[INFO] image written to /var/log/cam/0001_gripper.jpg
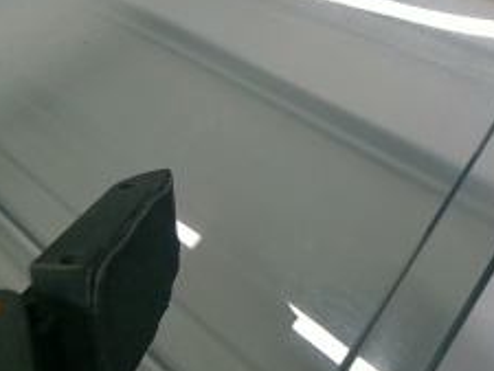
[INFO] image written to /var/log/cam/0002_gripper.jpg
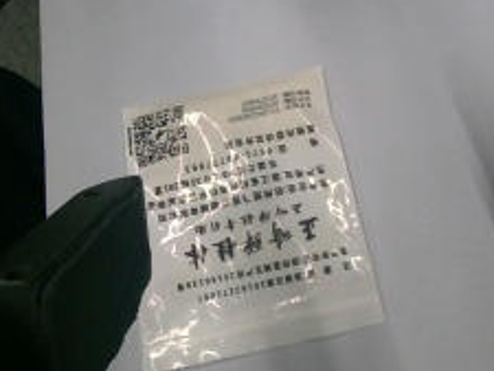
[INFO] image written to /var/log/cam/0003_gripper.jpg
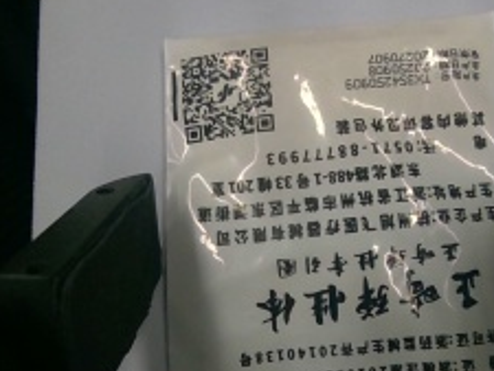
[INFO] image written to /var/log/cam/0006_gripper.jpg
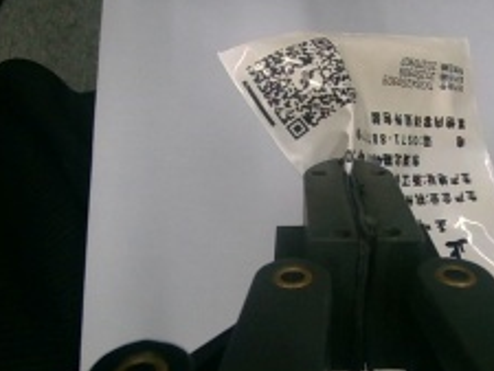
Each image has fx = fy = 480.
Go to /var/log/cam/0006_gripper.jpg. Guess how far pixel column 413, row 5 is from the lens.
0.243 m
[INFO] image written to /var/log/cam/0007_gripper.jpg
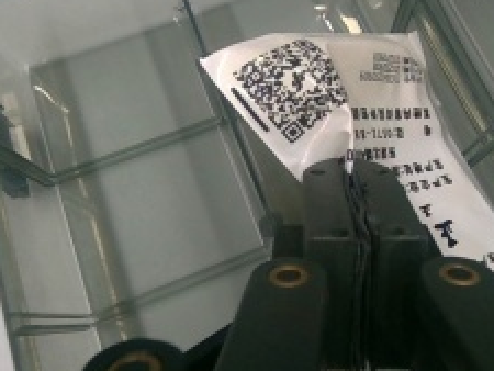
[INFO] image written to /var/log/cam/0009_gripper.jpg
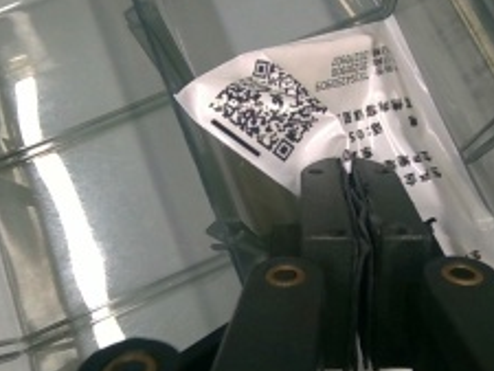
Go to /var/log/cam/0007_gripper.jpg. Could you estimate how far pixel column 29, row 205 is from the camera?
0.168 m
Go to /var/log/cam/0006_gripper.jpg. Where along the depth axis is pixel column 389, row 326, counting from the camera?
0.078 m
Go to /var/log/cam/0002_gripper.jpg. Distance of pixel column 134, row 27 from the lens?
0.200 m
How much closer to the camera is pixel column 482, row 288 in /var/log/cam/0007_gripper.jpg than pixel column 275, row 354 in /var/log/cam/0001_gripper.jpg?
0.053 m
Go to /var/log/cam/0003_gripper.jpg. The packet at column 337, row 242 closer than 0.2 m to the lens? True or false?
true
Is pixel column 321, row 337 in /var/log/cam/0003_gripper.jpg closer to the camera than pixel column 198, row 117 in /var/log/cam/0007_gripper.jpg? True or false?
true
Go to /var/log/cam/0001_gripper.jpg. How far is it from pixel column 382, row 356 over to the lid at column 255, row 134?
0.091 m
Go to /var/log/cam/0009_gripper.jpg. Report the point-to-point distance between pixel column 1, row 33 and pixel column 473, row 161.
0.140 m
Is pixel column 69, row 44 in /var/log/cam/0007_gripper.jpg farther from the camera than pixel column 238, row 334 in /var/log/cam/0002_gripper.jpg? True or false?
true
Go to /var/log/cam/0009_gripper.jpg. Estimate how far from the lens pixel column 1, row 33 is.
0.148 m
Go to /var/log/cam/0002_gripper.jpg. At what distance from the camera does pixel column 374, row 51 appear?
0.181 m
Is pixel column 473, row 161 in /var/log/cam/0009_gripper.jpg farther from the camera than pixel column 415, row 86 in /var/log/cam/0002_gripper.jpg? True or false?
false
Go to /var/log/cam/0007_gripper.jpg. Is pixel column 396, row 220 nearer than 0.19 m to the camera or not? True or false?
true
